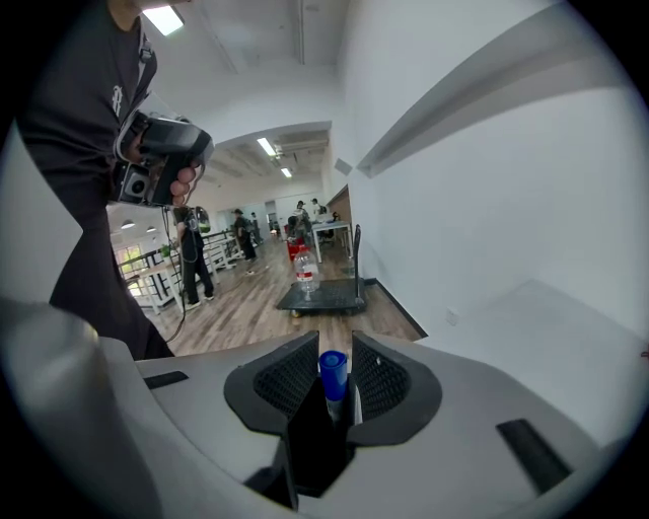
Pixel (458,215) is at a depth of 540 mm.
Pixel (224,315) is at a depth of 1387 mm.
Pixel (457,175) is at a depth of 488 mm.
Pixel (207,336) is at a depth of 1078 mm.
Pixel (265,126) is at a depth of 1250 mm.
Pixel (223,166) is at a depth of 3352 mm.
